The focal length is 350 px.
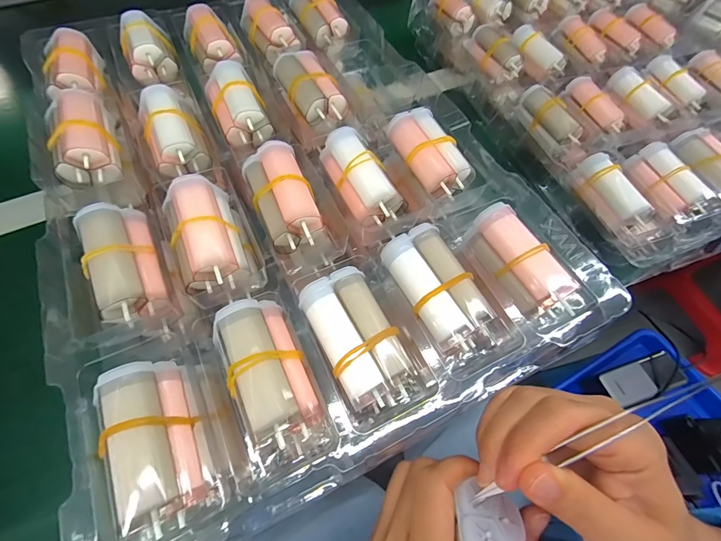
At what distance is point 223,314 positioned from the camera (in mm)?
174

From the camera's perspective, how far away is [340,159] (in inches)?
9.11

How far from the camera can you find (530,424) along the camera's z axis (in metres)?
0.160

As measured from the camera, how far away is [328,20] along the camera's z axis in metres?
0.309

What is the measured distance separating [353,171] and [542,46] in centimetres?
30.0

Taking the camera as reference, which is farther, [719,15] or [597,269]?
[719,15]

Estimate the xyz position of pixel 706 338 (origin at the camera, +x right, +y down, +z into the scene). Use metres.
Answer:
(0.957, 0.188, 0.970)

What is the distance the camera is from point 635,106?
0.341m

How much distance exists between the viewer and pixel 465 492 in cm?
17.5

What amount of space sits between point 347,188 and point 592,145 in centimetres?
26.0

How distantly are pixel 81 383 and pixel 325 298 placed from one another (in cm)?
11.9

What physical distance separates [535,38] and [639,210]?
0.748ft

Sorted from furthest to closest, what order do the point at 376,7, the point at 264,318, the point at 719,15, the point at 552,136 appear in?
the point at 376,7 > the point at 719,15 > the point at 552,136 > the point at 264,318

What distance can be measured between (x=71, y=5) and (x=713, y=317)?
2268 millimetres

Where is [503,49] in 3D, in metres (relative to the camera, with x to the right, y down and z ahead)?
(0.148, -0.230, 0.365)

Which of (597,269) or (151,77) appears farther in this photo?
(151,77)

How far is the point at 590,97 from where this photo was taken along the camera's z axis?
0.334m

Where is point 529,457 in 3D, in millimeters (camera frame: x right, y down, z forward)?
(74, 82, 154)

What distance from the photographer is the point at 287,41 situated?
0.994 ft

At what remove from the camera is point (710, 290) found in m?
1.345

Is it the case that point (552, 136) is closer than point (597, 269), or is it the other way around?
point (597, 269)

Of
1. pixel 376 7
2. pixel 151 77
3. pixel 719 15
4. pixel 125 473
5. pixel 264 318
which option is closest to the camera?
pixel 125 473

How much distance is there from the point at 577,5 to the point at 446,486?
1.811 ft
